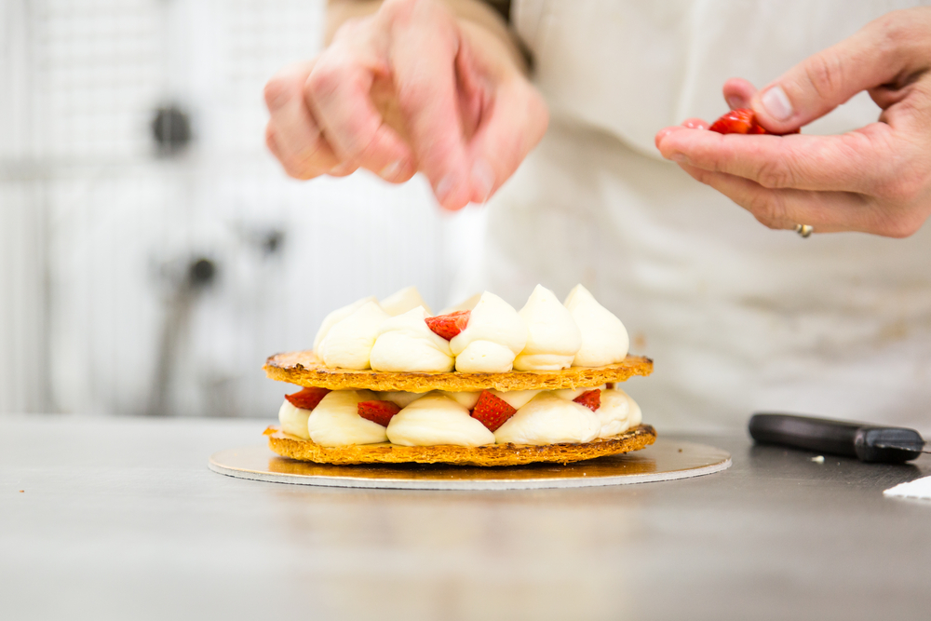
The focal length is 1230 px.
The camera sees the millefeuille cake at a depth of 48.5 cm.
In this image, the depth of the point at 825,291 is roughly 67.4 cm.
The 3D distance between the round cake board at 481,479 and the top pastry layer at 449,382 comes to 4.1 cm.
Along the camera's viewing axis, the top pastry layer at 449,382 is 48.4 cm out.
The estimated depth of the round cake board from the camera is 46.8 cm.
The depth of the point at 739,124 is 52.3 cm.
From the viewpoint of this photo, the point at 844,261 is 66.9 cm away.
